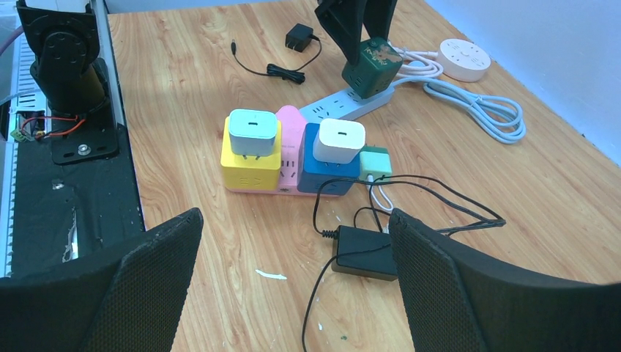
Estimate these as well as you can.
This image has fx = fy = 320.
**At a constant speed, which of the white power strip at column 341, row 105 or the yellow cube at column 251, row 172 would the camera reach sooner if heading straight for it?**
The yellow cube

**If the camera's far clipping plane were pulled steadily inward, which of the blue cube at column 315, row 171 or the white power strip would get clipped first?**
The white power strip

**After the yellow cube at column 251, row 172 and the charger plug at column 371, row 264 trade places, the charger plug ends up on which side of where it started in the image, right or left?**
Left

